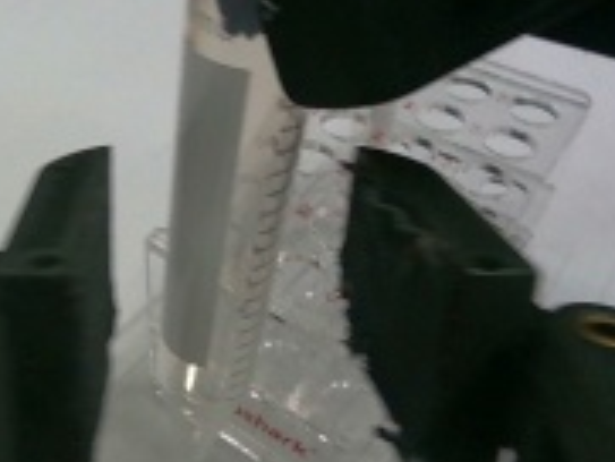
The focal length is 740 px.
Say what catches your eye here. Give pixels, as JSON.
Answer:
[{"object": "clear rack", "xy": [467, 164]}]

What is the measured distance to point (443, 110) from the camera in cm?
27.2

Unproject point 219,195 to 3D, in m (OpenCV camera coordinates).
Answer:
(-0.012, -0.005, 0.096)

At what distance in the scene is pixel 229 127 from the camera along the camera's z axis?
0.09 metres

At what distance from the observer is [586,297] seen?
0.32 meters

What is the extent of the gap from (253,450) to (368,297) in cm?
15.9

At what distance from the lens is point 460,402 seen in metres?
0.08

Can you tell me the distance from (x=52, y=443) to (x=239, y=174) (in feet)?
0.13

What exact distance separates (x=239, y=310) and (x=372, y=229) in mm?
31

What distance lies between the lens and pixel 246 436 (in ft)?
0.78

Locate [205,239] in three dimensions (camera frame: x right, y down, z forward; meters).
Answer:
(-0.014, 0.001, 0.101)

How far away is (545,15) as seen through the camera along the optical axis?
0.08 meters

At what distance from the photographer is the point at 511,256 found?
3.16 inches

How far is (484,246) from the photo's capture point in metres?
0.08

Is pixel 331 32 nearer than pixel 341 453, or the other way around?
pixel 331 32

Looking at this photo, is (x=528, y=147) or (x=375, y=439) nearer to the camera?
(x=375, y=439)

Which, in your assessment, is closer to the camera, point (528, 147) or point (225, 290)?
point (225, 290)

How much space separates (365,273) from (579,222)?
0.903ft
